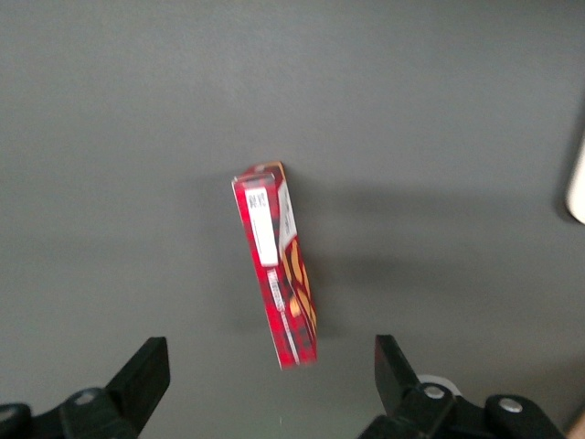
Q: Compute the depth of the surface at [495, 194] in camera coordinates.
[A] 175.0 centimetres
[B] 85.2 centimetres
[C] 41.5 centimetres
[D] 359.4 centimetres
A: [C]
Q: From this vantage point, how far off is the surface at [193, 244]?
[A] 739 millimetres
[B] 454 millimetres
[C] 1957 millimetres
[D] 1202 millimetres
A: [B]
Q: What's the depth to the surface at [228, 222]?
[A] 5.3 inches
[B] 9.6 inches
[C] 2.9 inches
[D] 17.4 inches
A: [D]
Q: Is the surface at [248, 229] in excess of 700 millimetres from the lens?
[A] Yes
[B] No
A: [B]
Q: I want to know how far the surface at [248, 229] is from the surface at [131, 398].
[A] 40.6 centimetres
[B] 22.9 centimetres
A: [B]
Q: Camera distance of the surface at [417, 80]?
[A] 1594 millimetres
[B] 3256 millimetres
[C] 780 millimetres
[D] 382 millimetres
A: [D]
